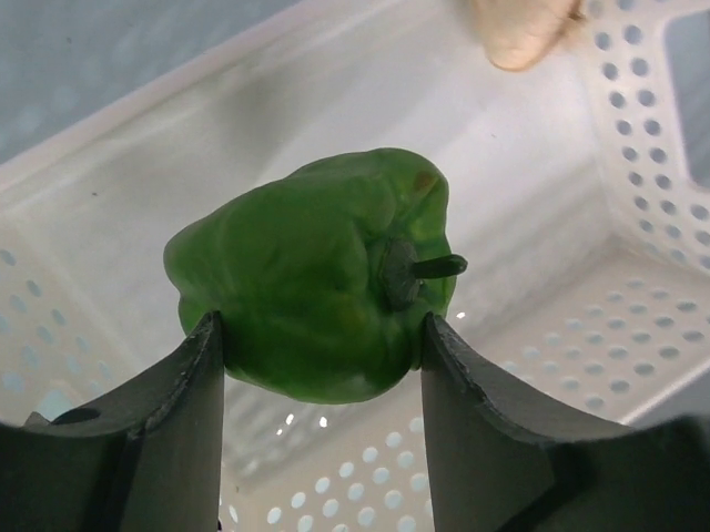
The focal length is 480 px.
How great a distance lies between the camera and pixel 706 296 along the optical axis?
0.814 feet

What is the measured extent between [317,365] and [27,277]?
0.131m

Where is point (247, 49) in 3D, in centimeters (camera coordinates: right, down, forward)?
(-4.5, -9.0, 19.6)

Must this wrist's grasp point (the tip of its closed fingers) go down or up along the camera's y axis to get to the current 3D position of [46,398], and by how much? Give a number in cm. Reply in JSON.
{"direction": "down", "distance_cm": 2.5}

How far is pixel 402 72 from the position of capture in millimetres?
220

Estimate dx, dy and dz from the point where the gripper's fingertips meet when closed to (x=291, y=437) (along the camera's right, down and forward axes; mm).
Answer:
(-29, 75, 111)

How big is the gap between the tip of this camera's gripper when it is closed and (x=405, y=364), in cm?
3.0

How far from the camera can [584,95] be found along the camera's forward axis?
0.253 m

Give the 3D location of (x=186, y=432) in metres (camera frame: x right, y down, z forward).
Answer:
(-0.030, 0.029, 0.083)

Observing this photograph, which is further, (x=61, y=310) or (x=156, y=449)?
(x=61, y=310)

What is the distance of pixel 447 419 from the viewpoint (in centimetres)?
10.6

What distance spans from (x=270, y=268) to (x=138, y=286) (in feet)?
0.396

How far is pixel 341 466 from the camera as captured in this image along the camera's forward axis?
258 mm

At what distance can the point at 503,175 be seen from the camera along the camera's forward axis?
0.831ft

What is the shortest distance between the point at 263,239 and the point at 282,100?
0.110 meters

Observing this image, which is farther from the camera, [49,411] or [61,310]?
[61,310]

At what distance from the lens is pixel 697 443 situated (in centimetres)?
3.8

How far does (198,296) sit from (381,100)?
134 mm

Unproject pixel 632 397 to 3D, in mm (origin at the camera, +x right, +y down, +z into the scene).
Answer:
(130, 61, 225)

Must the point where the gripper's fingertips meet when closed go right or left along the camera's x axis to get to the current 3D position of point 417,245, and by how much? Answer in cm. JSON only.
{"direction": "right", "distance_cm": 2.4}

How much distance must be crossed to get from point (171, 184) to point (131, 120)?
3.0 cm

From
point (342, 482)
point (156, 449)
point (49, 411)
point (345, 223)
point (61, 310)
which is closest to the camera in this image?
point (156, 449)

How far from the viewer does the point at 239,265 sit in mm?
123

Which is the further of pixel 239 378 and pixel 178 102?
pixel 178 102

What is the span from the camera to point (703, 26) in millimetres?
189

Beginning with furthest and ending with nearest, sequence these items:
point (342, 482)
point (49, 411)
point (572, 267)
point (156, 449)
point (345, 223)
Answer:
point (572, 267), point (342, 482), point (49, 411), point (345, 223), point (156, 449)
